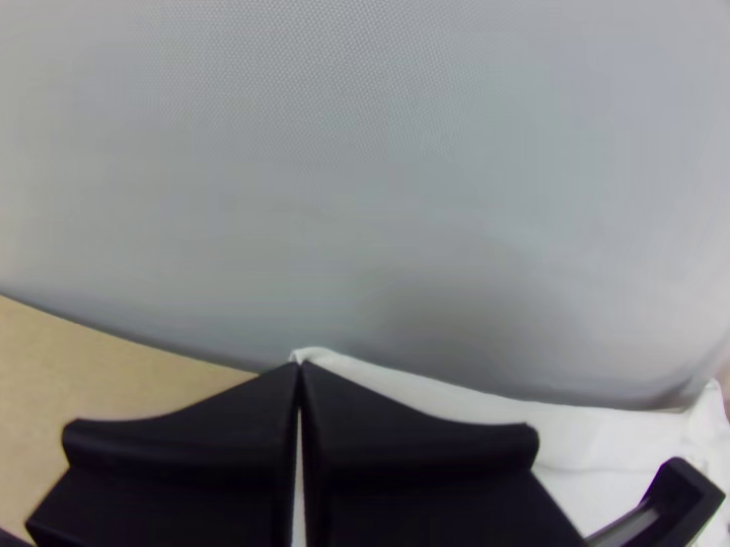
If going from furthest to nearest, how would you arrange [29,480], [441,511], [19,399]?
[19,399] > [29,480] > [441,511]

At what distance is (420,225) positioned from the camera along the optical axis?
15.1 centimetres

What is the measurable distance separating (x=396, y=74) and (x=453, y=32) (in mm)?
27

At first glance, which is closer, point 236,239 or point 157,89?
point 157,89

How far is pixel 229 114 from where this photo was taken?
0.111 meters

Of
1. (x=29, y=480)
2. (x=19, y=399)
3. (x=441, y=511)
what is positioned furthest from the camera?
(x=19, y=399)

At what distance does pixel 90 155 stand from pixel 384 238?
0.447ft

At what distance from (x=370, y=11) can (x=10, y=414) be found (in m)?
0.246

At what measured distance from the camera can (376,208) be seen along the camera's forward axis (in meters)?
0.144

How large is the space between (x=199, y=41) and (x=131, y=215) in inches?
3.38

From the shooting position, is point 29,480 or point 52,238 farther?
point 52,238

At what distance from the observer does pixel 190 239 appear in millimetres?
144

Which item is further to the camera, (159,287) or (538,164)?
(159,287)

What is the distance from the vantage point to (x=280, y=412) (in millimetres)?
60

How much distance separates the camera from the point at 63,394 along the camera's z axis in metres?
0.122

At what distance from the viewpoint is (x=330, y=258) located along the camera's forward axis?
0.159 meters

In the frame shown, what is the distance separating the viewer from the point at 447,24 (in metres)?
0.096

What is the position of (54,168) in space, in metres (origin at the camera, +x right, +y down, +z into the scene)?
(-0.139, -0.051, 0.108)

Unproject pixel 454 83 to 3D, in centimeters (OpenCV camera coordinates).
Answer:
(3.5, -6.8, 11.1)

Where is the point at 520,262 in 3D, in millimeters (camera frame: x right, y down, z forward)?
(82, -6, 170)

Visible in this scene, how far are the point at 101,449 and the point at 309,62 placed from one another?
12.0 cm

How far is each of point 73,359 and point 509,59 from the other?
0.820 ft

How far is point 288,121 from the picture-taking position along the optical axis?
0.380ft
